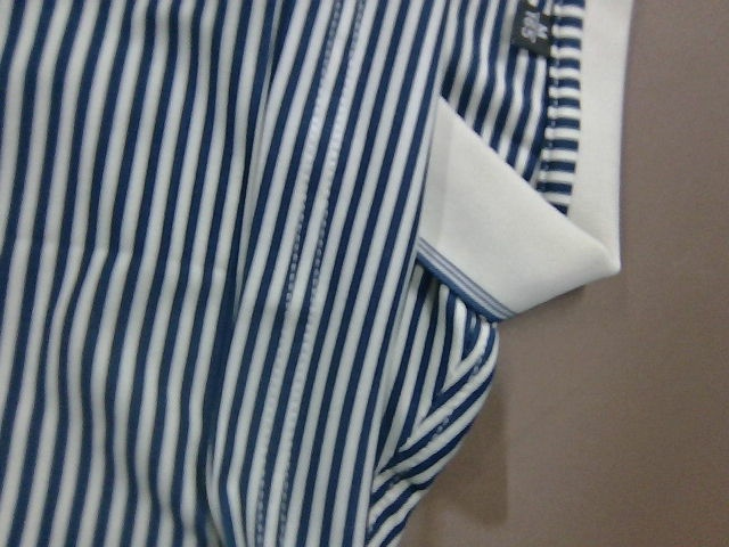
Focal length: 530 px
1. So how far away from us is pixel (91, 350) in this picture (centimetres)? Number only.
13.1
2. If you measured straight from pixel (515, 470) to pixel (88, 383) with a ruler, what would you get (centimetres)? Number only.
12.5
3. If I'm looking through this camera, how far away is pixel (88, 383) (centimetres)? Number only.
13.0
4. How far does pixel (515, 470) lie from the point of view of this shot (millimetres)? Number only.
164
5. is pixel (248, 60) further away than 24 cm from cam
No.
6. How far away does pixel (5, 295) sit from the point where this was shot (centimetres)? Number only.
12.8
